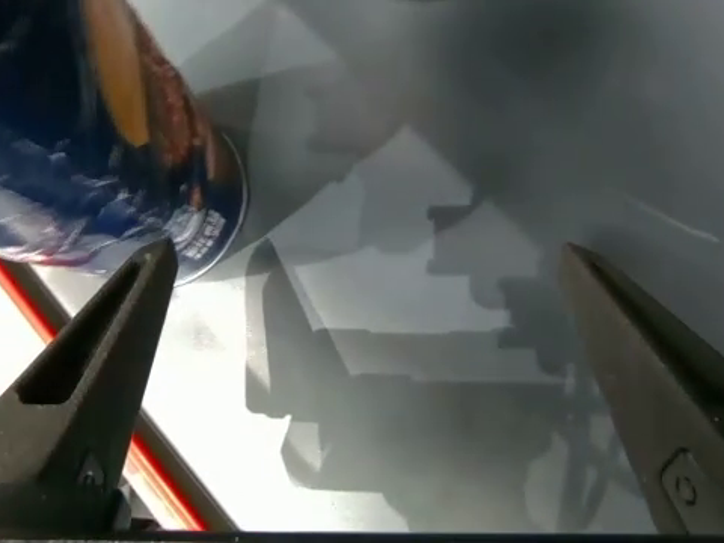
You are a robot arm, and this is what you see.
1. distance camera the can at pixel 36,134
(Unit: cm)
7.5 cm.
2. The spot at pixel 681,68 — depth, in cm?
20.3 cm.
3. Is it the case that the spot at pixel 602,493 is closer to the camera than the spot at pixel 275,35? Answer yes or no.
Yes.
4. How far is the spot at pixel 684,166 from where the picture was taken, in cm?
19.6 cm.
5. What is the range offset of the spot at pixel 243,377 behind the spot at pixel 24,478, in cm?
11.8 cm.
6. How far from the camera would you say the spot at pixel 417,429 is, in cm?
17.5 cm.
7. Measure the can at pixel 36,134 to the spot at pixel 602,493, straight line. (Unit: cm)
19.2 cm.
